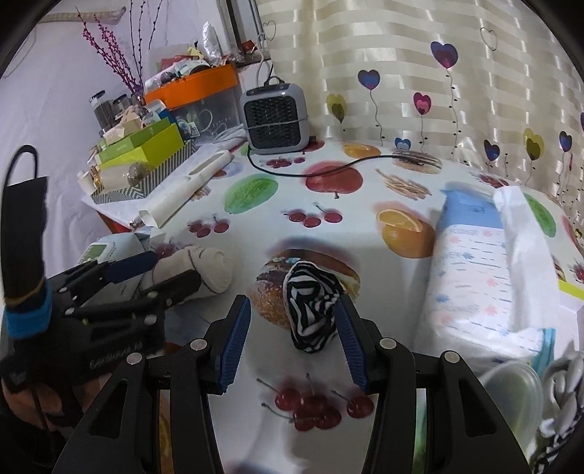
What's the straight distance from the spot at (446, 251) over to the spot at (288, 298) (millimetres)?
124 mm
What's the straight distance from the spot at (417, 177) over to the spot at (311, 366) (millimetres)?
294 mm
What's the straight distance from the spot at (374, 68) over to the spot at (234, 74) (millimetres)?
407 mm
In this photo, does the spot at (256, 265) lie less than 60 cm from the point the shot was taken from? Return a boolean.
true
